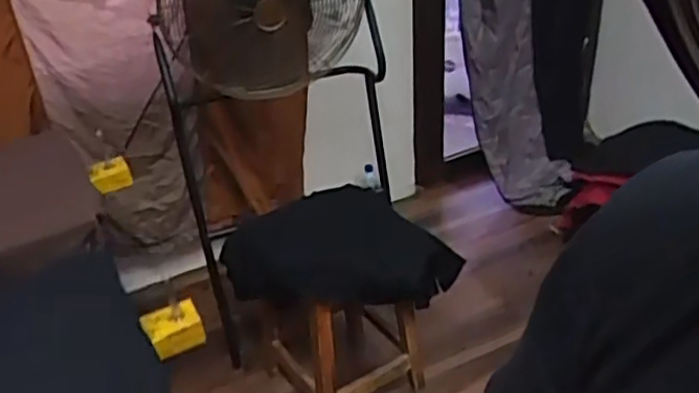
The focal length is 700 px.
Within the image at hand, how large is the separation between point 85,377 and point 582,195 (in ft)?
4.210

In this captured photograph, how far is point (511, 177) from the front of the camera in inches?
111.63

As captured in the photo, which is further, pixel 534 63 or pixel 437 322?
pixel 534 63

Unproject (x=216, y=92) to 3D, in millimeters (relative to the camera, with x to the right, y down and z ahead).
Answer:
(-363, -284, 1919)

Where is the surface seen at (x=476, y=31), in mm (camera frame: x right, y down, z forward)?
(467, -606, 2591)

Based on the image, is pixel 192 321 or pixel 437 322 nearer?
pixel 192 321

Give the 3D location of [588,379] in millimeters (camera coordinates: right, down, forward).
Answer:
(130, 100, 383)

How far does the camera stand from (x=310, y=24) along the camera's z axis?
7.405ft

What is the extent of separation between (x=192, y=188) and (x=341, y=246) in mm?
725

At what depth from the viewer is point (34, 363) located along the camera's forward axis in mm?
1389

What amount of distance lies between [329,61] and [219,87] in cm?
30.7

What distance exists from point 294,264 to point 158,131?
618mm

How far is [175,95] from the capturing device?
182.9cm

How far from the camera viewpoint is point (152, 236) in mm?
2184

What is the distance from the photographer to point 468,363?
2032 mm

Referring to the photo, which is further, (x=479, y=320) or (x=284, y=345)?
(x=479, y=320)

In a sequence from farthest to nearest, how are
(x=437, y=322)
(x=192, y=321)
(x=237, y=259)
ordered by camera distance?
(x=437, y=322)
(x=237, y=259)
(x=192, y=321)

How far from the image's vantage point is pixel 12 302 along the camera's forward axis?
1.292 metres

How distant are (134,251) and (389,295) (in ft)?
2.847

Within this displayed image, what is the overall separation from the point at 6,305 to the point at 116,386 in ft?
1.212

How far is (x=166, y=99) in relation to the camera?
183.3 cm

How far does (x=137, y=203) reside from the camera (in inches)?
80.90

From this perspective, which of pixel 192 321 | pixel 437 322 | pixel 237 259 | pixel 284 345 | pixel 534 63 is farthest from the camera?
pixel 534 63
